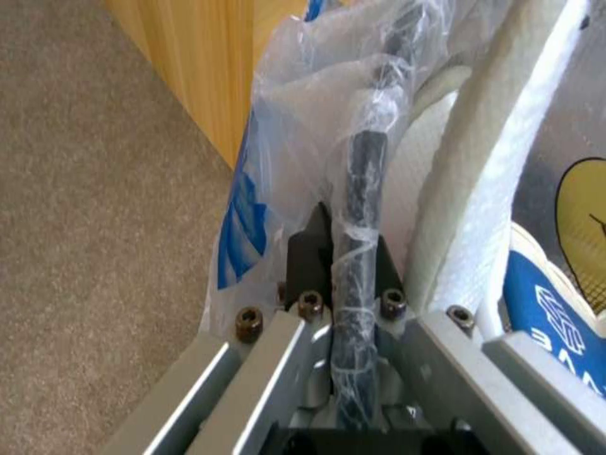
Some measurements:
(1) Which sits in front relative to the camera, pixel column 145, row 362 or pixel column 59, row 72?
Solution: pixel column 145, row 362
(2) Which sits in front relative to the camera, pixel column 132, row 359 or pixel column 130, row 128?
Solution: pixel column 132, row 359
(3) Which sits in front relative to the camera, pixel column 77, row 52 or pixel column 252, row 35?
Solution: pixel column 252, row 35
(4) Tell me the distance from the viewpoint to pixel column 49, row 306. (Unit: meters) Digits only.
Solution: 0.338
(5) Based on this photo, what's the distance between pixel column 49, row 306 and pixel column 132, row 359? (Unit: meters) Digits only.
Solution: 0.105
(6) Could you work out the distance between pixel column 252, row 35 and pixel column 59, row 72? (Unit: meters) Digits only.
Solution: 0.347
